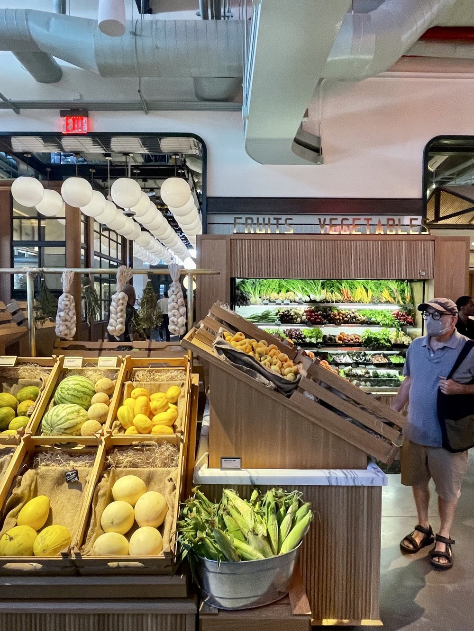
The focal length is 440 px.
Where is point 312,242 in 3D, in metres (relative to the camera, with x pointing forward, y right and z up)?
(5.15, 0.88, 0.85)

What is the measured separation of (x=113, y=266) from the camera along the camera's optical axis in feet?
40.0

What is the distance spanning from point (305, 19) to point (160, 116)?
11.1ft

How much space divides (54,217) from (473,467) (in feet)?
25.9

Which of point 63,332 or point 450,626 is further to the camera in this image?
point 63,332

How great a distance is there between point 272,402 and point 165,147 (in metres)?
4.63

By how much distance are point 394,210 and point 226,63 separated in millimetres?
2748

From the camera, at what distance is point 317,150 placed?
5570mm

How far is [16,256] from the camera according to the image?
804 cm

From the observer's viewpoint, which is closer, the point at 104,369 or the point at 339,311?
the point at 104,369

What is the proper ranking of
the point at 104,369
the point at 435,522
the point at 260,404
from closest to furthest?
the point at 260,404, the point at 104,369, the point at 435,522

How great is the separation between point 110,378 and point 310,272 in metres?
2.98

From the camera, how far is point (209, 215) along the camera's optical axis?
5.70 m

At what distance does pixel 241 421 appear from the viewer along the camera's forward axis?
2.42 meters

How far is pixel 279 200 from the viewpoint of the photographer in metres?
5.63

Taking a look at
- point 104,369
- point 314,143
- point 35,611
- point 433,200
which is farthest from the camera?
point 433,200

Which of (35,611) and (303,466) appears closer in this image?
(35,611)

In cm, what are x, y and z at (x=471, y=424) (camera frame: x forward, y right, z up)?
(291, 153, -71)

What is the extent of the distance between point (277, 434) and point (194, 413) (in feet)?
1.93

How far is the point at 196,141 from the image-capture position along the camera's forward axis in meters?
5.73

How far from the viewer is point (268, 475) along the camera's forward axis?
233 cm

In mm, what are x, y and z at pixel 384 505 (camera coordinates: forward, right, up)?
(3854, 1276, -1648)

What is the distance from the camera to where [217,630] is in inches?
72.5
